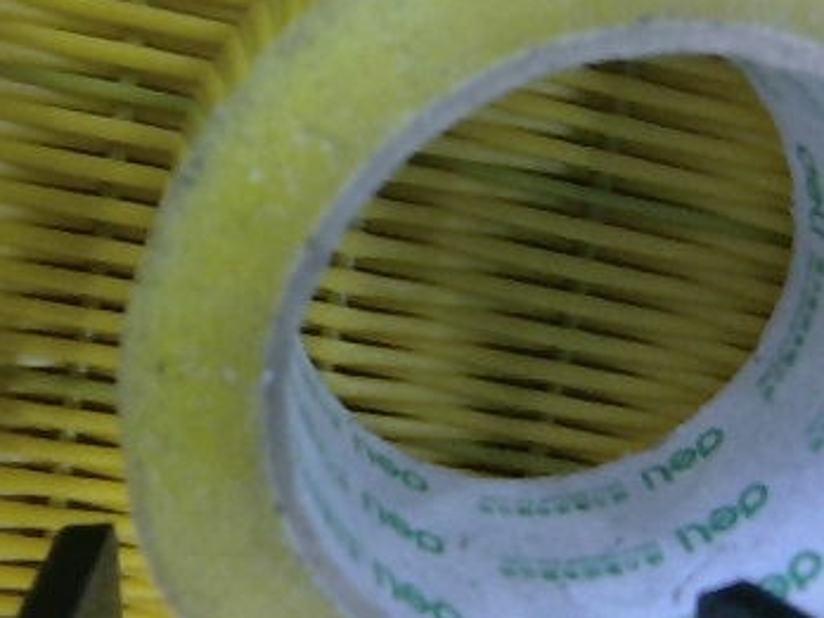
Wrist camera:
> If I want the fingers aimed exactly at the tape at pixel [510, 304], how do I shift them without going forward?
Right: 1.7 cm, up: 3.4 cm
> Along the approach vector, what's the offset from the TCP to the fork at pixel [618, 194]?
Fork not found
